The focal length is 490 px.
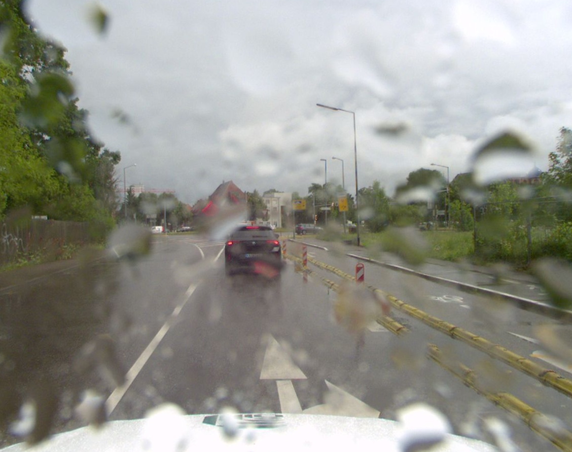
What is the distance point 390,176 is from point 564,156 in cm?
1100

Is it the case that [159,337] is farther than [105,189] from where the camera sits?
No

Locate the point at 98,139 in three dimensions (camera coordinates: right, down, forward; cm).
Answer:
(-1957, -876, 4894)

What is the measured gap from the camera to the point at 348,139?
107 feet

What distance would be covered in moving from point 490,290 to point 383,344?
9.35 ft

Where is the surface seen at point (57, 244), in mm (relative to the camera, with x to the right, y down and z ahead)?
(-12464, 1005, 25499)

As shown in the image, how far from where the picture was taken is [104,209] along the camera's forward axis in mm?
46238

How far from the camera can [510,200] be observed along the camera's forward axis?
16848 millimetres

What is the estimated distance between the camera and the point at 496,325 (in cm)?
765

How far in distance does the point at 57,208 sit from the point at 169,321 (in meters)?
35.3

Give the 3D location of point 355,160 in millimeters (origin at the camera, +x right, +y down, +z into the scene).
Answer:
(4170, -4056, 31390)

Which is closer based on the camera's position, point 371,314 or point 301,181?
point 371,314

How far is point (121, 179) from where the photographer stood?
47428 millimetres

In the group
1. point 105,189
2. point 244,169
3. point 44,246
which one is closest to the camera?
point 44,246

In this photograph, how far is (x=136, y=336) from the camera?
21.5ft

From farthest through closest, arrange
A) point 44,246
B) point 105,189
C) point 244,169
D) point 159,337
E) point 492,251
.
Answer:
1. point 244,169
2. point 105,189
3. point 44,246
4. point 492,251
5. point 159,337

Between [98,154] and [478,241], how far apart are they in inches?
1767

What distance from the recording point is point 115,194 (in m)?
47.5

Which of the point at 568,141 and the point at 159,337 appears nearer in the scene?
the point at 159,337

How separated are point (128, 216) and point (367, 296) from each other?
46.3 metres

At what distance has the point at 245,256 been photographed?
14764mm

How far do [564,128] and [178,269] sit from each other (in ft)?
57.9

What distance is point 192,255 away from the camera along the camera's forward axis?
1456 centimetres
